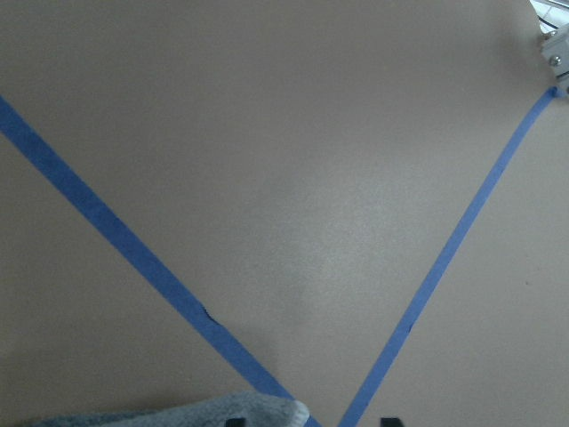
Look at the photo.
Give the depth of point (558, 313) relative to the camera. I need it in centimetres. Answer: 32.3 cm
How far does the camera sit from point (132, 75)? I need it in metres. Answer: 0.202 m
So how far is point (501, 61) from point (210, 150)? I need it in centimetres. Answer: 27.7 cm
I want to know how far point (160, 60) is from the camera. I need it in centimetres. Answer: 21.0 cm
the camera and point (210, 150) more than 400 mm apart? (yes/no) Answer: no
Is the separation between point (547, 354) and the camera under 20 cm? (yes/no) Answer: no
